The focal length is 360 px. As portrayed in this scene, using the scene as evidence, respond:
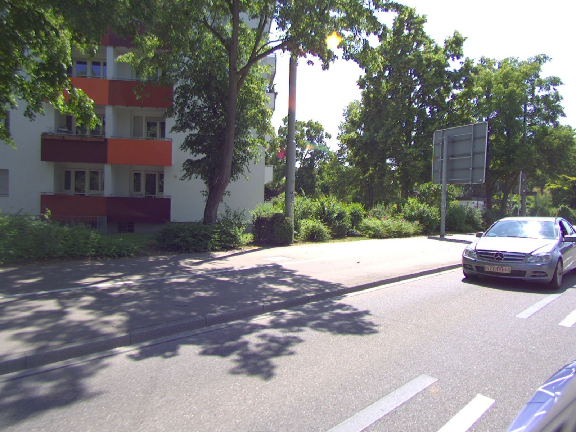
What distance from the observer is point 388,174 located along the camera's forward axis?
3572cm

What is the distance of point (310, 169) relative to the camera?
5072 cm

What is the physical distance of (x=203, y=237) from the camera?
10.4 meters

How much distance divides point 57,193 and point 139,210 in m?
3.73

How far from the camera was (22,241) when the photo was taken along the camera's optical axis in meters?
7.34

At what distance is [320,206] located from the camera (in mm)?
16061

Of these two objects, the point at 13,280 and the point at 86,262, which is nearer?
the point at 13,280

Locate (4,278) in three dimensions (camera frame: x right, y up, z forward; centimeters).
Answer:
(-490, -105, 586)

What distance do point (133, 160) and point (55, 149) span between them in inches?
139

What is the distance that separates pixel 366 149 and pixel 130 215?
66.7ft

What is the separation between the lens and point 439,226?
2278cm

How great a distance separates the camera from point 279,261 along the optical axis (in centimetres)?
912

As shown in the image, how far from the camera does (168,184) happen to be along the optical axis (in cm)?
1697

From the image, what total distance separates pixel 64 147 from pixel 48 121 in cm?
151

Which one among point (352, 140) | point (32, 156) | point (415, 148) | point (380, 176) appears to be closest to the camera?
point (32, 156)

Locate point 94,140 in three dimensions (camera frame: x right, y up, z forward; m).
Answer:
(-9.01, 3.37, 16.01)

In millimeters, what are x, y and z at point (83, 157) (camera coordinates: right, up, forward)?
(-9496, 2614, 15949)

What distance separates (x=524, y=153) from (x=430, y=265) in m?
24.8

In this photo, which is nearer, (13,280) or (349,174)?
(13,280)

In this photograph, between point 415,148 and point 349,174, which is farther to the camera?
point 349,174

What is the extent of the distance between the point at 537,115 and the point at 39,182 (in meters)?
37.3

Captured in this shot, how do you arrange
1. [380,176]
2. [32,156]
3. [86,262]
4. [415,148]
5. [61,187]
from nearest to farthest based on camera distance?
[86,262]
[32,156]
[61,187]
[415,148]
[380,176]

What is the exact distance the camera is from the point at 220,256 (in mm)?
9273
